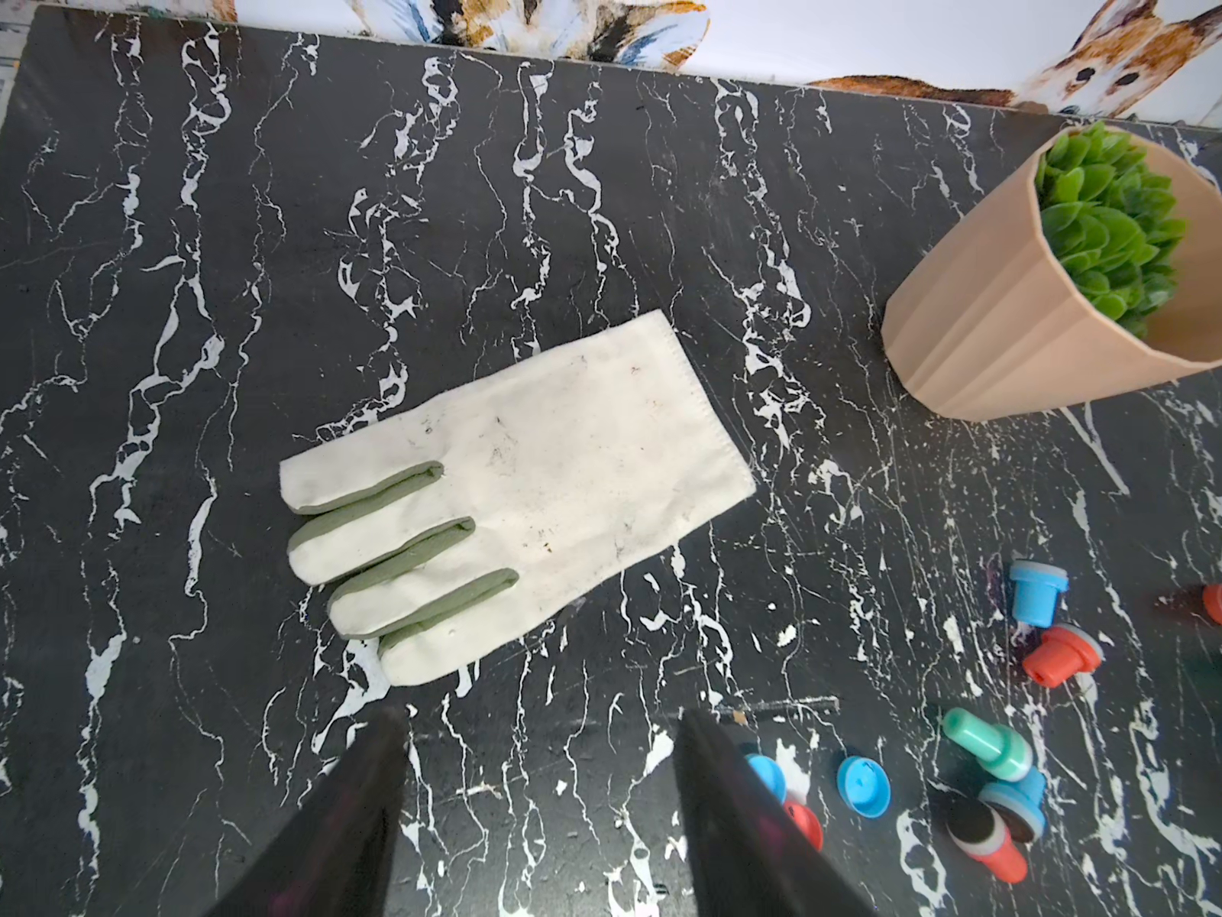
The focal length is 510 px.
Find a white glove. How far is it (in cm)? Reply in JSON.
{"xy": [549, 472], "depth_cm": 29.9}
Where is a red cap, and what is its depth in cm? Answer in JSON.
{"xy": [1068, 654], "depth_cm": 30.3}
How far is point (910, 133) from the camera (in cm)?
44.2
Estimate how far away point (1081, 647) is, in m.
0.301
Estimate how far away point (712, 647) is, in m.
0.294
